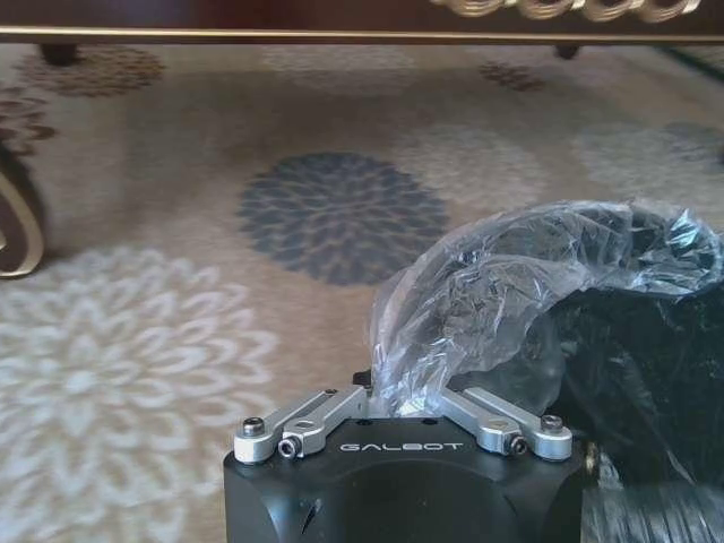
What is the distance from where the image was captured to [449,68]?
134.3 cm

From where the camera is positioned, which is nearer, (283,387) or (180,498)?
(180,498)

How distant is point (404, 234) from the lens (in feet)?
2.55

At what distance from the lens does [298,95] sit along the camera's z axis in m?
1.09

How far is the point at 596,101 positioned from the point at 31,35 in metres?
1.38

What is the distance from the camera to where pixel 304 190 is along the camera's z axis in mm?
829

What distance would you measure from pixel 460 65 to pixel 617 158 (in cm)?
56.5

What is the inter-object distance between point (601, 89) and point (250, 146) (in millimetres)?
1131

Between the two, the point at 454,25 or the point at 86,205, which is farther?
the point at 86,205

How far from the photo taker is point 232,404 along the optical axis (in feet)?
1.72

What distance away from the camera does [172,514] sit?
17.21 inches

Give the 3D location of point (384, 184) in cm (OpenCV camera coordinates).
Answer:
(3.9, -18.1, 87.4)

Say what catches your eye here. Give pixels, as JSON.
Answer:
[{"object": "bulging bag", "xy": [499, 294]}]

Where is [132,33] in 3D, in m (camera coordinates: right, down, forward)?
(-0.236, -0.250, 0.453)

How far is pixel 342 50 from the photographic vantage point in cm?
133.7

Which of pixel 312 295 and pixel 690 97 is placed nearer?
pixel 312 295

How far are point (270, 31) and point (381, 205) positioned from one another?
1.264 ft

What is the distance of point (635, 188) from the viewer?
3.259ft
